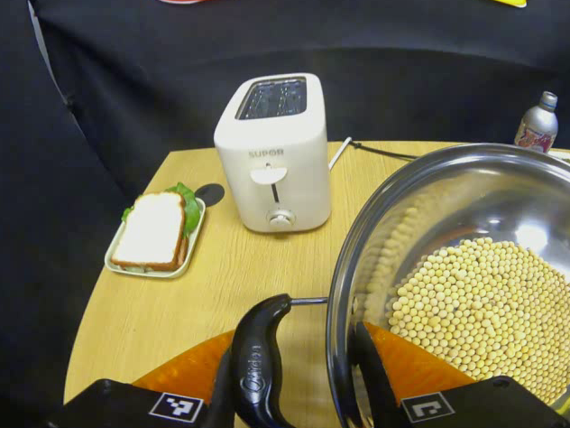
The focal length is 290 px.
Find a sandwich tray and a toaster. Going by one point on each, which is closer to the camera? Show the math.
Sandwich tray: at (126, 272), depth ≈ 30.5 cm
Toaster: at (271, 141), depth ≈ 26.7 cm
Compare the depths: 26.7 < 30.5
Closer: toaster
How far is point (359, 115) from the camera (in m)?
0.57
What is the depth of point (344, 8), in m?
0.40
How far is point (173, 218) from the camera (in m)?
0.34
